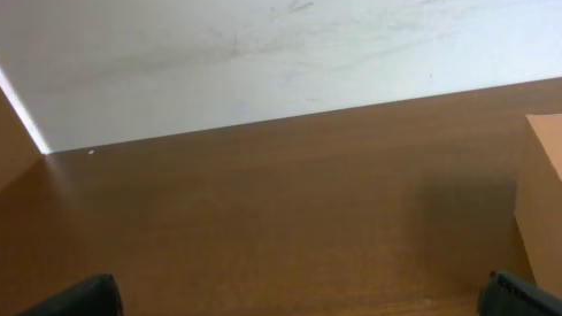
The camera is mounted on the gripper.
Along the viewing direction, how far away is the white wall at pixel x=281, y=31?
22.2 inches.

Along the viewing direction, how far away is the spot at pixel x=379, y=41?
21.9 inches.

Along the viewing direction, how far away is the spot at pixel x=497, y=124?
18.4 inches.

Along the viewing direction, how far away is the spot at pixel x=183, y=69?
24.1 inches.

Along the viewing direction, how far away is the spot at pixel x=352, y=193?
16.0 inches.

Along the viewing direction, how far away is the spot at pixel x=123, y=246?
16.2 inches.

